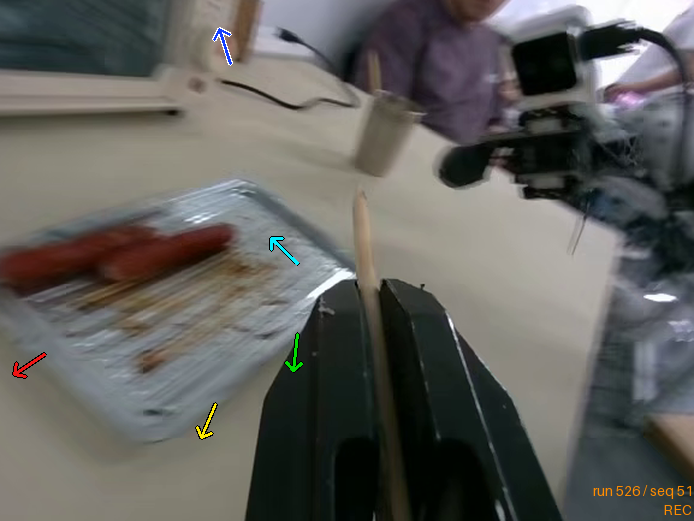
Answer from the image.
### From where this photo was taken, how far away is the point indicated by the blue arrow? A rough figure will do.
0.41m

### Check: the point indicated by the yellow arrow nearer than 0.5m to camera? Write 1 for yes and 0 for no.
1

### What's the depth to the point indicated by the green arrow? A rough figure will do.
0.07m

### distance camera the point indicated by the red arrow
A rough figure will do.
0.19m

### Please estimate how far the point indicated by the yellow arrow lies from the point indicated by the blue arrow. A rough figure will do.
0.35m

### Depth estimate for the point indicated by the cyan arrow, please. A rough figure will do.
0.35m

